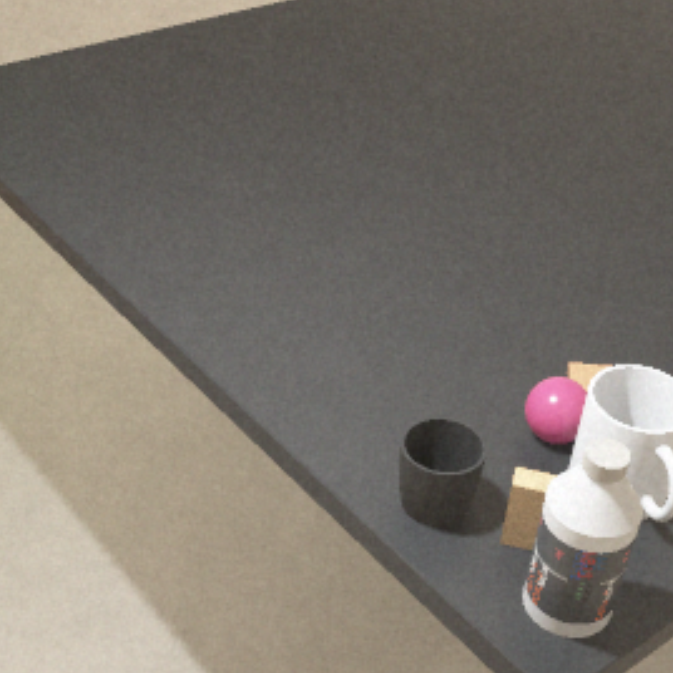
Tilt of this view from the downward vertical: 53°
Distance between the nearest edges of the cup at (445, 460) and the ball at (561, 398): 3.1 inches
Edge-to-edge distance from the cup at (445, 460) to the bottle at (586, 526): 2.7 inches
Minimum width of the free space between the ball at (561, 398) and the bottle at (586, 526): 5.0 inches
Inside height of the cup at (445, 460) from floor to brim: 2.1 inches
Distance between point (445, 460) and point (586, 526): 7.6 inches
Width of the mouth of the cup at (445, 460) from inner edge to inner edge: 2.4 inches
